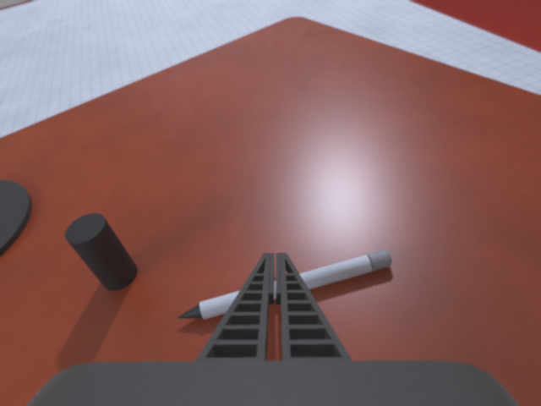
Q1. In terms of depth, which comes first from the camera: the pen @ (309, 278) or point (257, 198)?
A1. The pen @ (309, 278), by the look of it.

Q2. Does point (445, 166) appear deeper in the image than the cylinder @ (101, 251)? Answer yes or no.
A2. Yes

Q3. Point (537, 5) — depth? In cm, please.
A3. Its depth is about 178.6 centimetres.

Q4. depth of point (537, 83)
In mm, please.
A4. Point (537, 83) sits about 257 millimetres away.

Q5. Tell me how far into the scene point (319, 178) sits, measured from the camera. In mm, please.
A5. Its depth is about 224 millimetres.

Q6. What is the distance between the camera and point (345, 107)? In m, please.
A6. Around 0.272 metres.

